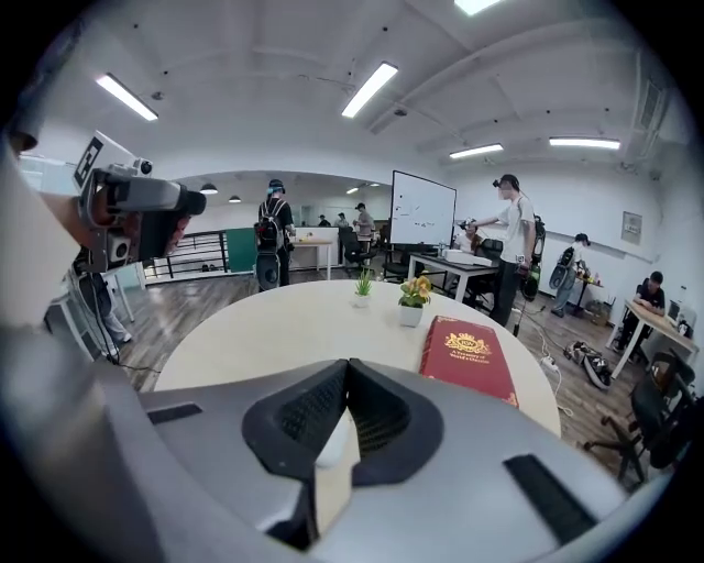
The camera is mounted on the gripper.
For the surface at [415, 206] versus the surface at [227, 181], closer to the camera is the surface at [415, 206].
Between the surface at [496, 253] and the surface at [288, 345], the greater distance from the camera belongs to the surface at [496, 253].
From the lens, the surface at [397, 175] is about 1.8 meters away.
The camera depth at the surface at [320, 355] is 0.4 meters.
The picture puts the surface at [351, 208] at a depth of 5.5 meters.
